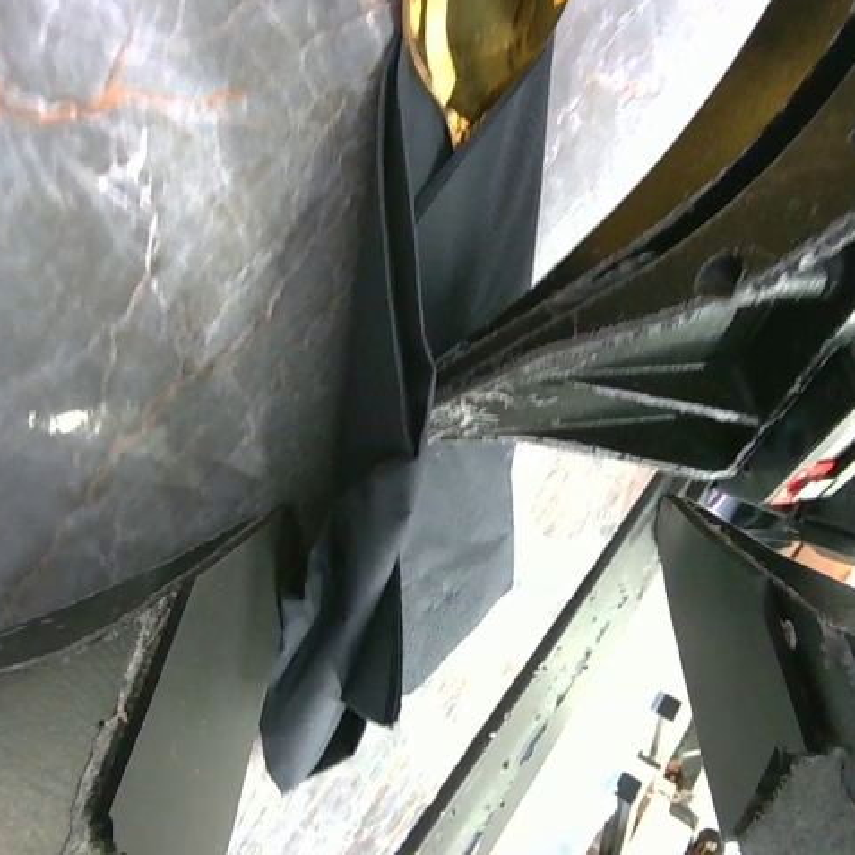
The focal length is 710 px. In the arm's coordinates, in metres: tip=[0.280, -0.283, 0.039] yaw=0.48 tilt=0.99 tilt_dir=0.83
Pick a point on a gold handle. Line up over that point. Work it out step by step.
Gold handle: pixel (474, 43)
Going straight down, the gripper lands at: (354, 460)
Error right in the picture ≈ 0.039 m
Error up in the picture ≈ 0.085 m
Picture right, in the arm's axes = (cos(yaw), sin(yaw)) = (cos(0.48), sin(0.48)) = (0.887, 0.462)
Picture up, in the arm's axes = (-sin(yaw), cos(yaw)) = (-0.462, 0.887)
Move = error right × picture right + error up × picture up = 0.039 × (0.887, 0.462) + 0.085 × (-0.462, 0.887) = (-0.005, 0.093) m
New position = tip + move = (0.280, -0.283) + (-0.005, 0.093) = (0.275, -0.190) m
Length of the move = √((-0.005)² + 0.093²) = 0.093 m
Lined up before the move (within 0.02 m)? 0.093 ≥ 0.02, so no
